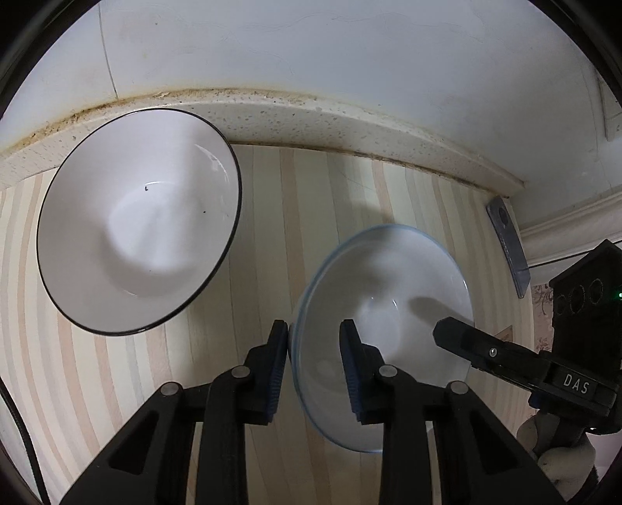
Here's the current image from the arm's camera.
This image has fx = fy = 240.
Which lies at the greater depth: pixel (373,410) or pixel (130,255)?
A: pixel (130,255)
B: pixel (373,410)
A
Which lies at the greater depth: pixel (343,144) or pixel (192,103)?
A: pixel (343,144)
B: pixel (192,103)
A
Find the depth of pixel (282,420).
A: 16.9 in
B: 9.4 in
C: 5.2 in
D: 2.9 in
C
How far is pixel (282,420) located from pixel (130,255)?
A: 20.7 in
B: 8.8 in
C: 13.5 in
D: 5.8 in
D
